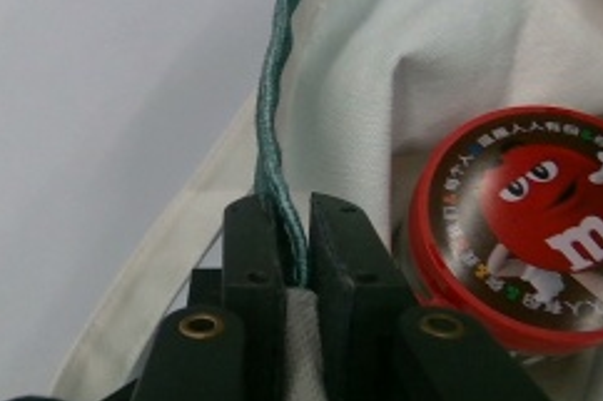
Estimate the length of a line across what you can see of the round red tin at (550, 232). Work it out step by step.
True span ≈ 6.5 cm
Edge pixels: (550, 108), (550, 352)
Span in the image = 352 − 108 = 244 px
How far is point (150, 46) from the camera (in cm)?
26.9
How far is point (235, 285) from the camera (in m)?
0.08
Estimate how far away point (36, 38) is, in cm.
28.3
